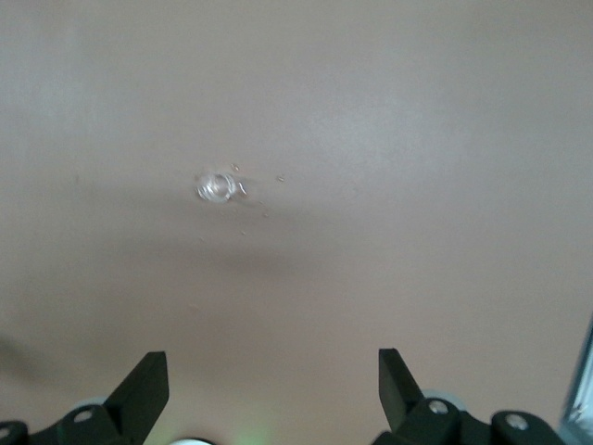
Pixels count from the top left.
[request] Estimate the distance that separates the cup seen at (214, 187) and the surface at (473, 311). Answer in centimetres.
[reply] 52.1
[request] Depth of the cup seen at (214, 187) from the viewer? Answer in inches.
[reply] 24.8
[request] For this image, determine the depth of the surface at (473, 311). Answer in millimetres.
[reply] 659
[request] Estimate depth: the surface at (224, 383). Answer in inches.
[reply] 27.3
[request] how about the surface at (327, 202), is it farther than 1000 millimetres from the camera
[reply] no
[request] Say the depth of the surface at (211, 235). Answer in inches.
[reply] 25.3
